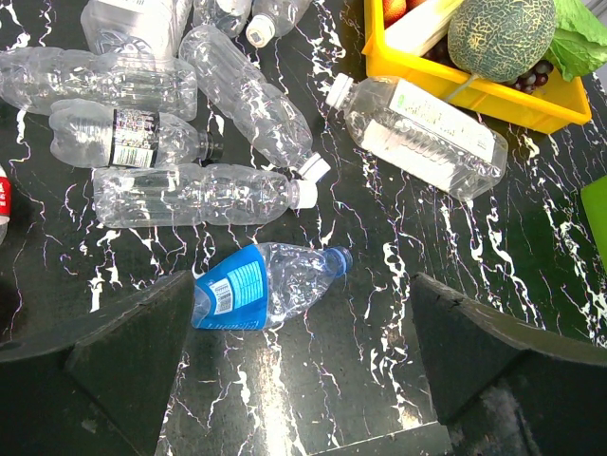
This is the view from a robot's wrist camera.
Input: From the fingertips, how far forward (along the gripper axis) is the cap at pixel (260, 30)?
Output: 39.6 centimeters
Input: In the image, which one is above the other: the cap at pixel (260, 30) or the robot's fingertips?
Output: The cap at pixel (260, 30)
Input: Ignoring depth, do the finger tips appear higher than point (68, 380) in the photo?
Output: Yes
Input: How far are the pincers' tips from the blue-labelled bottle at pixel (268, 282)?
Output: 19.4 centimeters
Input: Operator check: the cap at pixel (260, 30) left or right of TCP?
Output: Left
